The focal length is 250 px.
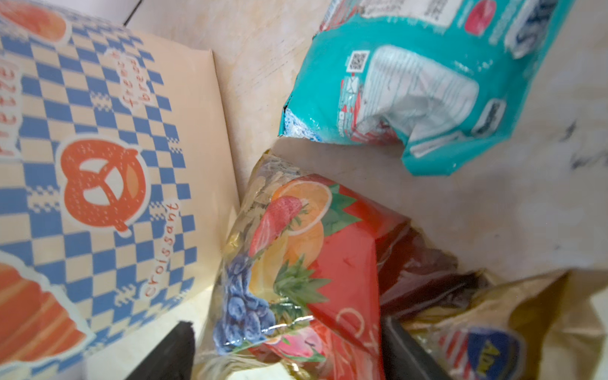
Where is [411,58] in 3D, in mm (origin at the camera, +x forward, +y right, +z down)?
(149, 61, -70)

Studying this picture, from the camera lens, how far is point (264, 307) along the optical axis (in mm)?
119

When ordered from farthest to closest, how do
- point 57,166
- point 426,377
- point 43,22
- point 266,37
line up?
point 266,37
point 43,22
point 57,166
point 426,377

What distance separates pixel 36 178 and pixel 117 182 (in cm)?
3.7

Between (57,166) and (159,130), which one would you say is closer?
(57,166)

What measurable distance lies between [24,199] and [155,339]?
0.354m

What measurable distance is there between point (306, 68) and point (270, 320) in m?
0.169

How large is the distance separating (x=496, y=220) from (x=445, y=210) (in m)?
0.026

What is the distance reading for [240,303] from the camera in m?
0.133

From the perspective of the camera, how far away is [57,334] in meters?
0.119

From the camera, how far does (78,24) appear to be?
0.164 metres

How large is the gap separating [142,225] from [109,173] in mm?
35

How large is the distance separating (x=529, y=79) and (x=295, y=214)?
0.128 m

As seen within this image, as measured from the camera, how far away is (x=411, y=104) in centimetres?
15.2

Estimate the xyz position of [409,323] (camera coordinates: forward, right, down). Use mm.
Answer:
(120, 48, 57)

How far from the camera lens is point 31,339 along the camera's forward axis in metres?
0.110

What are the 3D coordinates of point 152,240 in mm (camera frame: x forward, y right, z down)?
(158, -100, 31)

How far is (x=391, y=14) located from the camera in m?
0.158

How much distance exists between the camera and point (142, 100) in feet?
0.583

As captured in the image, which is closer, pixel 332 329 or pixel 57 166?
pixel 332 329

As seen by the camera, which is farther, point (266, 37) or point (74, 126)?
point (266, 37)

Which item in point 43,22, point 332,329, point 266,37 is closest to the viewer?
point 332,329

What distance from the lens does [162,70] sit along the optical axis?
207 millimetres
